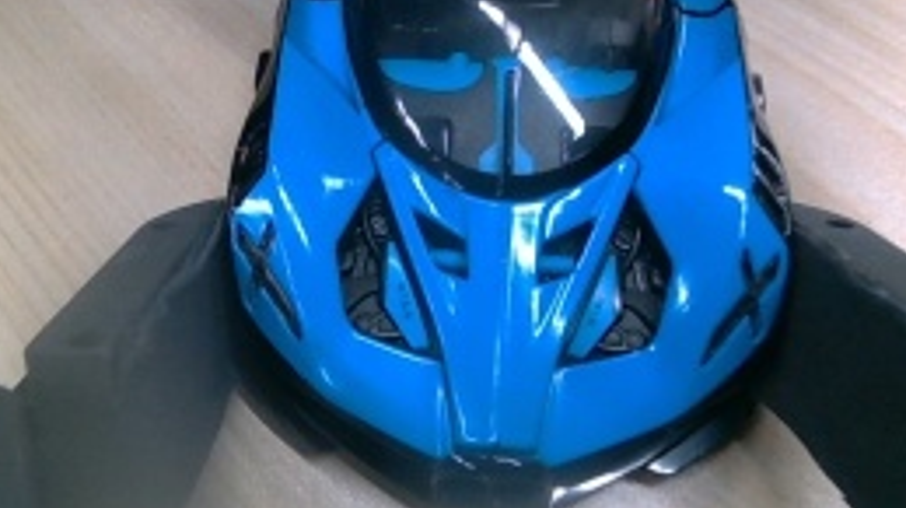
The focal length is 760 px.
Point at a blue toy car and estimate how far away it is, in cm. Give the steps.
Location: (508, 197)
Endpoints: (239, 147), (771, 147)
Apparent size = 771 - 239 = 532 px
Actual size: about 5.8 cm
Depth = focal length * actual size / apparent size = 760 * 5.8 / 532 = 8.3 cm
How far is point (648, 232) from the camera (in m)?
0.077
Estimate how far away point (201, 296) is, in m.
0.077
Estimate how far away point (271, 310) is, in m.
0.078
